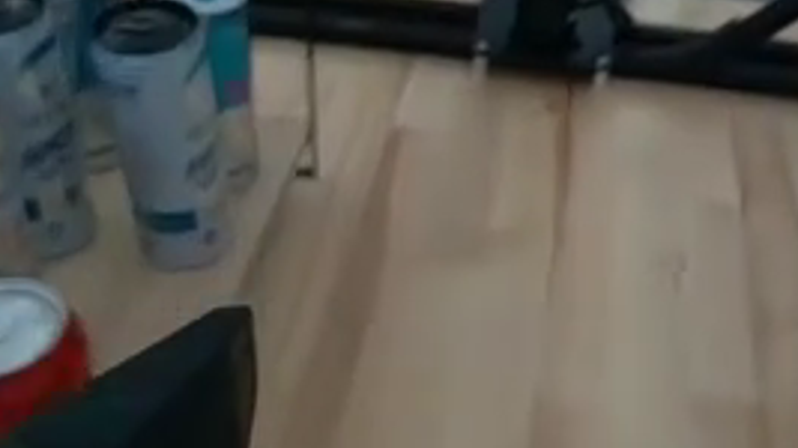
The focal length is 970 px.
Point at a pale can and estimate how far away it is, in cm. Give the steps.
Location: (147, 52)
Opposite edges: (119, 142), (216, 122)
Span in the image = sqrt((216 - 119)^2 + (142 - 122)^2) = 99 px
Physical span: about 5.1 cm
Distance from the camera = focal length * physical span / span in the image = 970 * 5.1 / 99 = 50.0 cm
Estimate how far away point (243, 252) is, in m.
0.599
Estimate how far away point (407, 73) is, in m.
0.858
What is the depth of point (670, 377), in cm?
60.2
